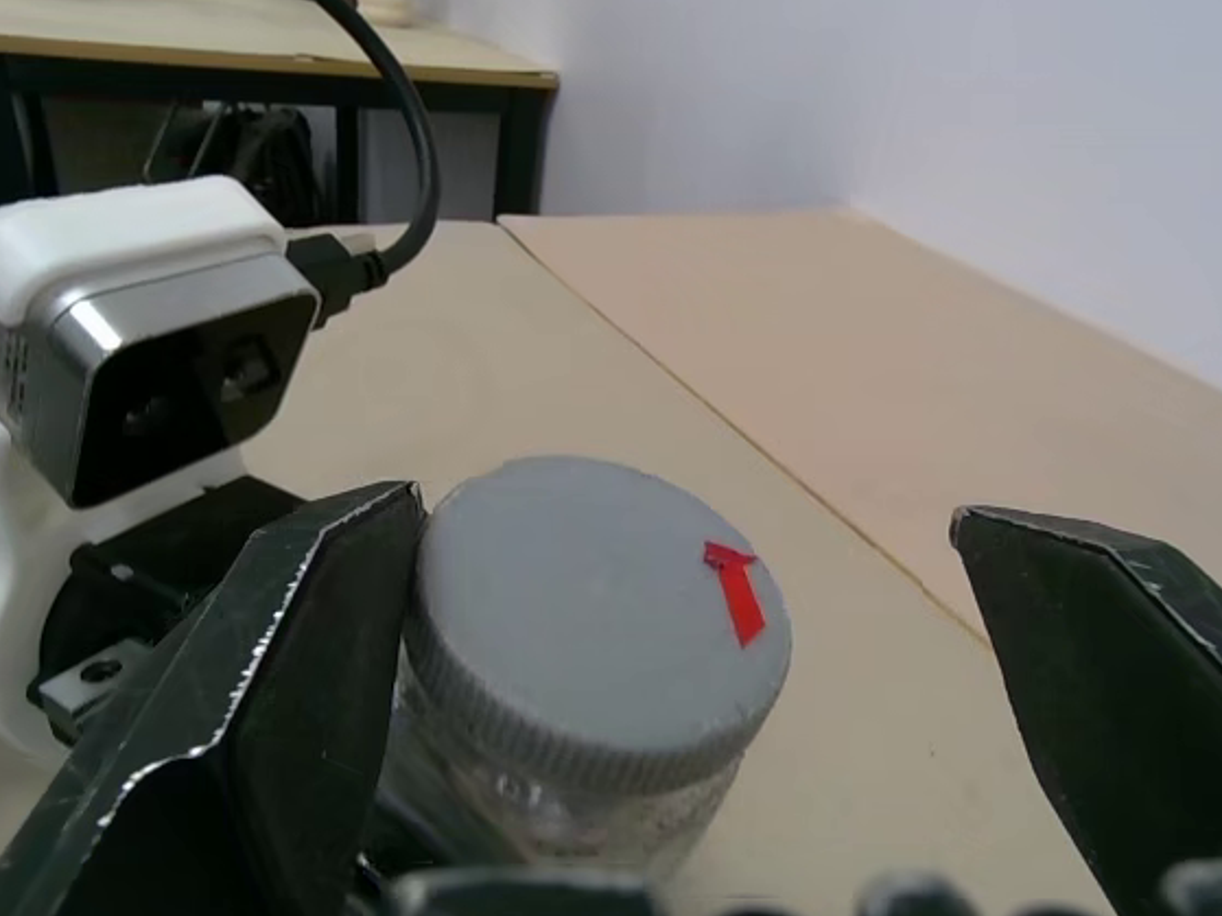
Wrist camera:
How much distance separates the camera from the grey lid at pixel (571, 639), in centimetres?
Around 8.9 cm.

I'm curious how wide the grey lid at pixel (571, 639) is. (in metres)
Around 0.040 m.

